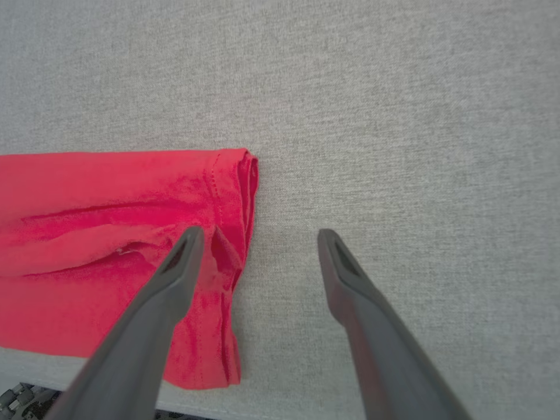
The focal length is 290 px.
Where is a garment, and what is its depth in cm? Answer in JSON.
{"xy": [30, 237], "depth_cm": 19.1}
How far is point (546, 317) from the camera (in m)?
0.117
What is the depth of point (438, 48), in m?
0.138
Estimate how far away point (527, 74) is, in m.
0.126
